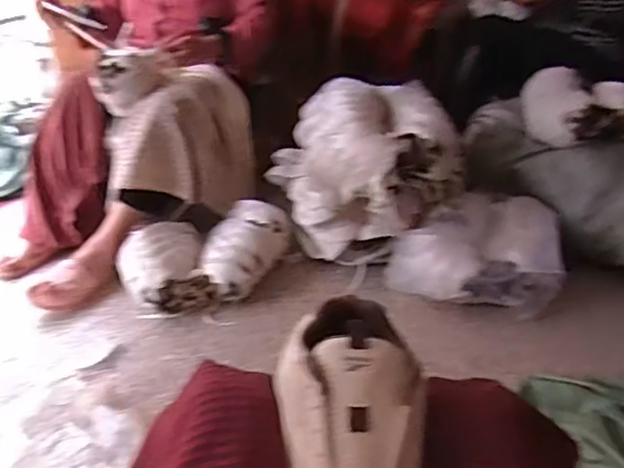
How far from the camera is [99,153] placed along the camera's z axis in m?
1.39

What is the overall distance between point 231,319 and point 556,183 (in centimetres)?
86.8

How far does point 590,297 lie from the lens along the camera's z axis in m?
1.47

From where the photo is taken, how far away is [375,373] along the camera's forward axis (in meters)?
0.45

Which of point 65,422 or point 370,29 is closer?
point 65,422

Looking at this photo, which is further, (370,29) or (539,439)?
(370,29)

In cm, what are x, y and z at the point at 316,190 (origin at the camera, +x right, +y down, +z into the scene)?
(0.9, -9.4, 132.7)

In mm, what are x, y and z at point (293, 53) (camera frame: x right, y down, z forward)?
(-65, -602, 2010)

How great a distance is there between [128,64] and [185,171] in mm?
268

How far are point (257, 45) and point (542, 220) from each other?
2.671 feet

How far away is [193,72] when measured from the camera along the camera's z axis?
4.563ft

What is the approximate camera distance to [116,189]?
136.0cm

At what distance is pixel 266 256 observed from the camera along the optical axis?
4.418ft

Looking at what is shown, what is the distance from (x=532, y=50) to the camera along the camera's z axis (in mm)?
1796

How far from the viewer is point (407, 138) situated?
130.3cm

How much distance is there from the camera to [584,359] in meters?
1.54

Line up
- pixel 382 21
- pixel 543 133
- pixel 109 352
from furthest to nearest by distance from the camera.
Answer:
1. pixel 382 21
2. pixel 543 133
3. pixel 109 352

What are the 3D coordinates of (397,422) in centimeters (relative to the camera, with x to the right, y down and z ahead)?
(6.6, 14.6, 43.8)

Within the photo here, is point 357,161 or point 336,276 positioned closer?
point 357,161

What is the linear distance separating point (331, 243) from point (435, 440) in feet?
2.89

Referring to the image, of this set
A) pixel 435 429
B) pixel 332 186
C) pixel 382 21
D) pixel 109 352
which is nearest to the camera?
pixel 435 429

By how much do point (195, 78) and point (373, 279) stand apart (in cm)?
62.5

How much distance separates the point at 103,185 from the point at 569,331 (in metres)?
1.26
